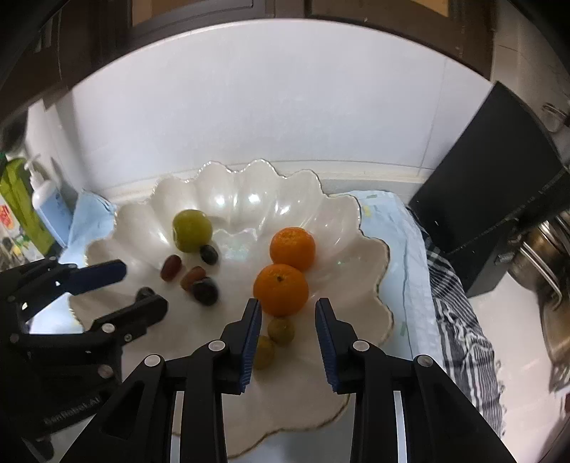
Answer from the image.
- Need to know if the surface at (409, 305) is further from the camera than the surface at (134, 162).
- nope
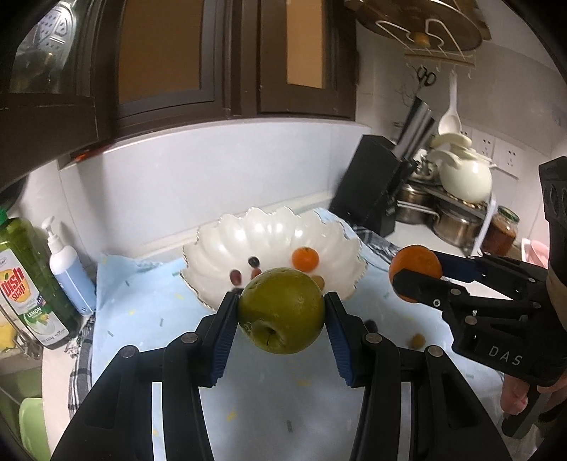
- Need to know if the surface at (376, 239) is further from the camera than the surface at (385, 127).
- nope
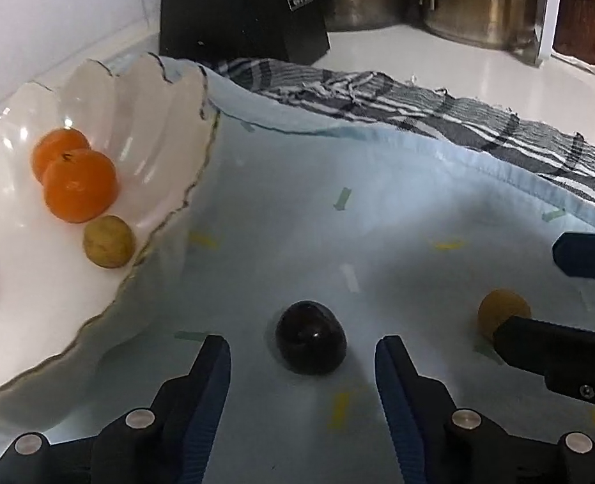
- Need to know if the surface at (473, 100) is further from the camera than the surface at (528, 250).
- yep
